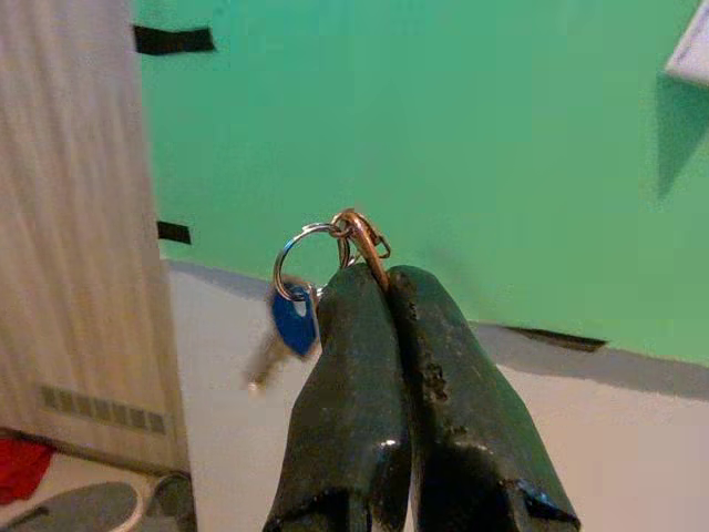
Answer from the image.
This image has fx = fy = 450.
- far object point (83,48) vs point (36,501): Point (36,501).
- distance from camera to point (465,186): 30.2 centimetres.
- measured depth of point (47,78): 50.1 centimetres.
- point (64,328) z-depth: 69.1 centimetres.
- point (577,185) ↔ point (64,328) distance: 73.1 centimetres.
